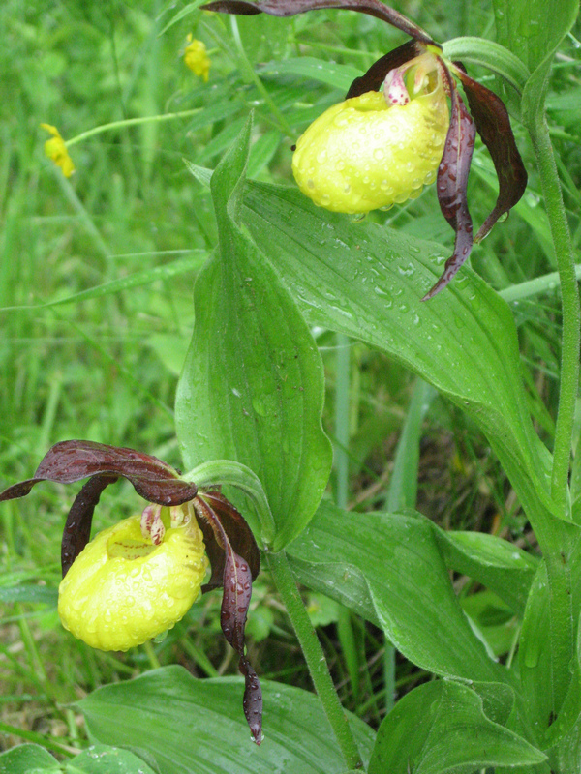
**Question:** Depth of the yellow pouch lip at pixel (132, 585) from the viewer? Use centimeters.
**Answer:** 20.9

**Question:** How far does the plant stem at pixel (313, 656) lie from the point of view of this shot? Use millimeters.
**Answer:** 238

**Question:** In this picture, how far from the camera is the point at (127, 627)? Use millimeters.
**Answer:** 207

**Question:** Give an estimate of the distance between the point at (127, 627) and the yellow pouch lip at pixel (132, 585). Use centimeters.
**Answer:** 0.8

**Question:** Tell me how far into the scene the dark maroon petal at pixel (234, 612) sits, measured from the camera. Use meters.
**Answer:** 0.222

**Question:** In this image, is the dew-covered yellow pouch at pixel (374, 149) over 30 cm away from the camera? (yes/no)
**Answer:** no

